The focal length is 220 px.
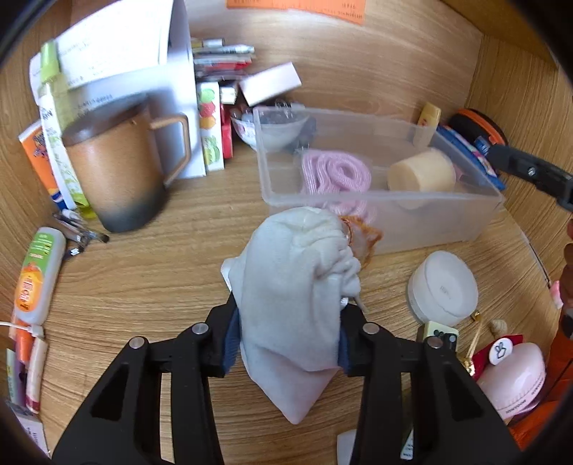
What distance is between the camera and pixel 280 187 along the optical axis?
236 mm

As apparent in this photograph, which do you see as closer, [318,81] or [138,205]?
[138,205]

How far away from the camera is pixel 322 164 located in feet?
0.746

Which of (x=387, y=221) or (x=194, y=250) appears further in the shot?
(x=194, y=250)

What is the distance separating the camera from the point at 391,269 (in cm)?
17.7

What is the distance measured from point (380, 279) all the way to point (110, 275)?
235 millimetres

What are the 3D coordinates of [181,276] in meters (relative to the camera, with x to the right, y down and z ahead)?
(-0.083, 0.036, 0.156)

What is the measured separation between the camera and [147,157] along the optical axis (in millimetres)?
155

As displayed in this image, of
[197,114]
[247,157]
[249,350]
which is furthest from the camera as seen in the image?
[247,157]

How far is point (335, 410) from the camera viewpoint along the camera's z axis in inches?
3.97

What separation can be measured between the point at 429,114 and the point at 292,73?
28.8 centimetres

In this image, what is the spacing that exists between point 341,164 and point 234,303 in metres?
0.200

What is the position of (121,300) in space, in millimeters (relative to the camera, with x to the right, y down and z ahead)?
(-132, 55, 133)

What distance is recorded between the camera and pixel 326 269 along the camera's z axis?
0.270 feet

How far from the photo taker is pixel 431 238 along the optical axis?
0.605 ft

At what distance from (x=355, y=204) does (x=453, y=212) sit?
110 mm

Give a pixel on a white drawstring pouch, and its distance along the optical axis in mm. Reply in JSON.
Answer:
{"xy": [294, 304], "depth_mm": 75}

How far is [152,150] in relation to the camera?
0.531ft
